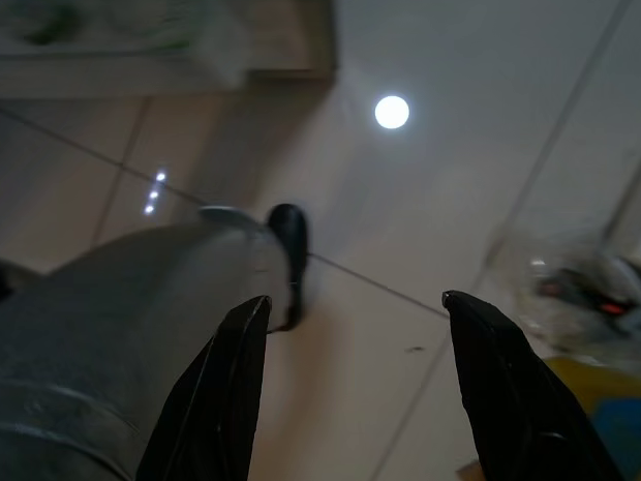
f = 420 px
[INFO] pixel x=230, y=382 depth estimate: 81 millimetres
[INFO] pixel x=561, y=168 distance to camera: 583 millimetres
[INFO] lens-to-pixel x=623, y=18 distance: 568 millimetres
